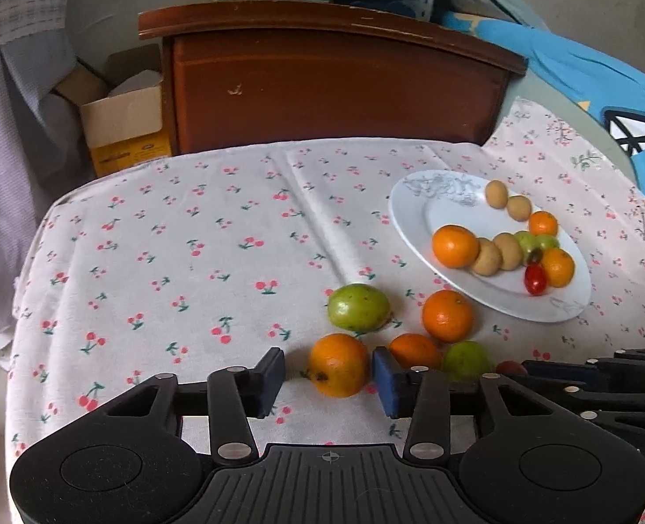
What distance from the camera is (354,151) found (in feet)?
1.19

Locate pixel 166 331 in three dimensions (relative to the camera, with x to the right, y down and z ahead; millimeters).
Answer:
(-90, 39, 171)

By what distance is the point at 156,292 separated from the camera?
191 mm

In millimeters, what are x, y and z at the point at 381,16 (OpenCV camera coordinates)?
(58, -253, 264)

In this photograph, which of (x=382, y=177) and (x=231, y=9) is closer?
(x=231, y=9)

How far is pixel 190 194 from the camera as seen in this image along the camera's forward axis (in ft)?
0.89

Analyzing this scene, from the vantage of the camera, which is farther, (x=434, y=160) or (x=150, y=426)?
(x=434, y=160)

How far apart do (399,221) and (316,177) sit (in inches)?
4.07

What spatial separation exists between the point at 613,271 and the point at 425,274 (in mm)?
255

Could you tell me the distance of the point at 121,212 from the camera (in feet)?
0.81

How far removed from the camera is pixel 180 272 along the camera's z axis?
20.6 cm

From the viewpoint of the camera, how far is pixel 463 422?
0.14 m

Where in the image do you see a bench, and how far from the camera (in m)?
(177, 235), 0.232 m

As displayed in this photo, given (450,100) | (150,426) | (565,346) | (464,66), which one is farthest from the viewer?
(450,100)

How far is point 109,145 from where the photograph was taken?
38.3 cm

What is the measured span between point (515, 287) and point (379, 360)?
0.502 feet

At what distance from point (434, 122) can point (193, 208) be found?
0.33 m

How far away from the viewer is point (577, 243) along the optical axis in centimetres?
29.4

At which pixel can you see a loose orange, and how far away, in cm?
[339, 364], 14.5 cm
